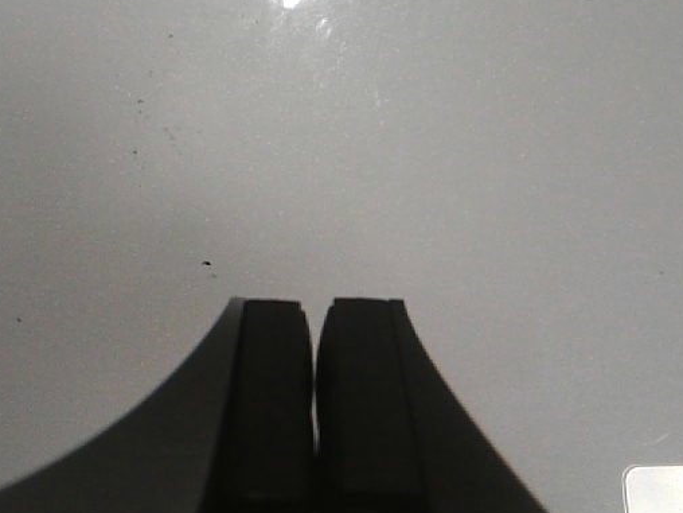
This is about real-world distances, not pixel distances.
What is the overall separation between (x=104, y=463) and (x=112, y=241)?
0.190 metres

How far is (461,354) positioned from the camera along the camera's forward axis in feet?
0.772

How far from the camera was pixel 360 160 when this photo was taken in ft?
0.807

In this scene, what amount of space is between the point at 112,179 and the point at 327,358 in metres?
0.180

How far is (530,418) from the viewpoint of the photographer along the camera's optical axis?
23.2cm

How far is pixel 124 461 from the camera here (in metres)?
0.072

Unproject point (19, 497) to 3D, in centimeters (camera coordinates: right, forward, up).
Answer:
(-3.1, 6.6, -2.3)

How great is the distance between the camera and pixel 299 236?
0.801ft

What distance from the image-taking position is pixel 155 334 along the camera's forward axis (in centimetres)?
24.4

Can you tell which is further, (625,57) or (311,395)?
(625,57)

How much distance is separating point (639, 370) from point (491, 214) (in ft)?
0.231

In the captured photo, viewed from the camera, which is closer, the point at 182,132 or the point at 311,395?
the point at 311,395

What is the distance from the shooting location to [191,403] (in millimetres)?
83

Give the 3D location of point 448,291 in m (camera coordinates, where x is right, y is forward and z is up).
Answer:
(0.038, 0.238, -0.012)

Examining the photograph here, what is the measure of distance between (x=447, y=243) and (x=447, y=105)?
0.052 meters

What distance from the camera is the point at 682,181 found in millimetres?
237

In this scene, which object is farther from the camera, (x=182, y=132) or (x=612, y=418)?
(x=182, y=132)

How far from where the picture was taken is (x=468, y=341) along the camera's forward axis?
23.6 cm

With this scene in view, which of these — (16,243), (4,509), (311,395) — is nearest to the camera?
(4,509)

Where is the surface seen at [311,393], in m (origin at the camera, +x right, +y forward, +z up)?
(-0.004, 0.091, -0.018)

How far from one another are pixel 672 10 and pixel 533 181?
83mm

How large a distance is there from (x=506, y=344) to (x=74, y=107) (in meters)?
0.188

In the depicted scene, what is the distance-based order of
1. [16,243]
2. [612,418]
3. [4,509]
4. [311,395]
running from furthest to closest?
[16,243] → [612,418] → [311,395] → [4,509]
